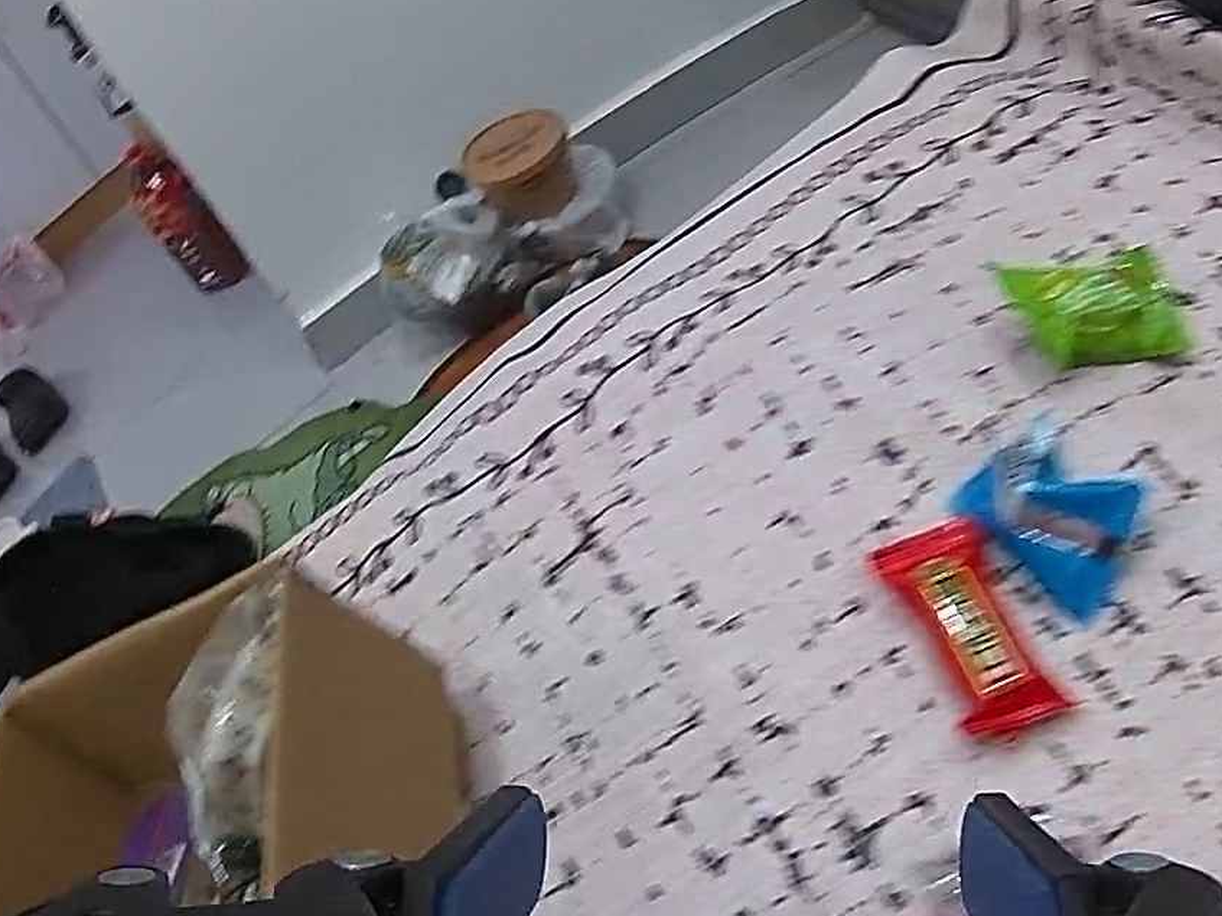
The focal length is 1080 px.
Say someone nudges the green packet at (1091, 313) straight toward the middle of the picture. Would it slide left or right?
Left.
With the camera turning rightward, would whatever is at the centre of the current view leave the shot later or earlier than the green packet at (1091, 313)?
Earlier.
